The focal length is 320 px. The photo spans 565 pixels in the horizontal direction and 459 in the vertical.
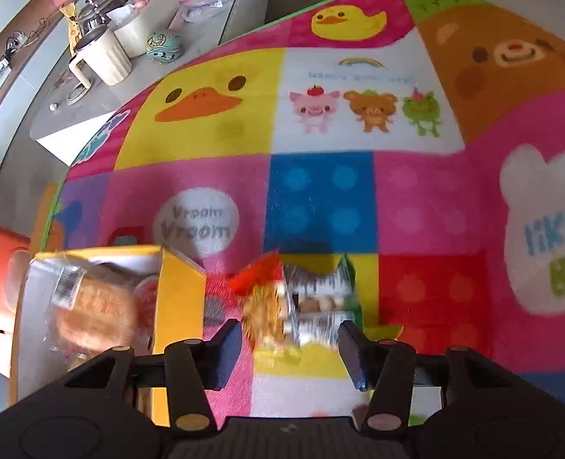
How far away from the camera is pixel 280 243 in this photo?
0.888 ft

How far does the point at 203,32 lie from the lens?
62.4cm

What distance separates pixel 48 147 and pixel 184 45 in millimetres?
470

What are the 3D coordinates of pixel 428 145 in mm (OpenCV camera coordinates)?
(136, -81, 276)

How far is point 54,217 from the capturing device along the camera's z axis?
34.9 cm

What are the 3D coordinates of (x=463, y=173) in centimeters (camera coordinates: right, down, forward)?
(15.9, -5.2, 25.4)

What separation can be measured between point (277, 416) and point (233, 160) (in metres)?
0.23

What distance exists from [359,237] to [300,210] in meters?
0.06

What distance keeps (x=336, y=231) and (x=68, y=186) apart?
347 mm

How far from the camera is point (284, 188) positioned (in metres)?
0.29

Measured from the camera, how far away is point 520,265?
0.599 feet

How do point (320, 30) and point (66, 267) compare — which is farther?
point (320, 30)

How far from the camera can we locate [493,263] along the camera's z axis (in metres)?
0.21

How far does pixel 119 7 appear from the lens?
0.58m

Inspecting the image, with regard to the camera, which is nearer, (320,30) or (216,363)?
(216,363)

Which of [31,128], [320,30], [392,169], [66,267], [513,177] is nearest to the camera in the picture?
[513,177]

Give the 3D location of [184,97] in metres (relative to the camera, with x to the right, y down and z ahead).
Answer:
(-0.120, -0.165, 0.368)

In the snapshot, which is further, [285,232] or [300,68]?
[300,68]

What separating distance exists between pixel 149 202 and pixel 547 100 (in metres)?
0.37

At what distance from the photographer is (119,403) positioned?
0.06 m

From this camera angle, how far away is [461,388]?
0.202 ft

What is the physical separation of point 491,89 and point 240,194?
249mm

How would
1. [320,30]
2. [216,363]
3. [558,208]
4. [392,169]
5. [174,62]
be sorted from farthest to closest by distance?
[174,62]
[320,30]
[392,169]
[558,208]
[216,363]
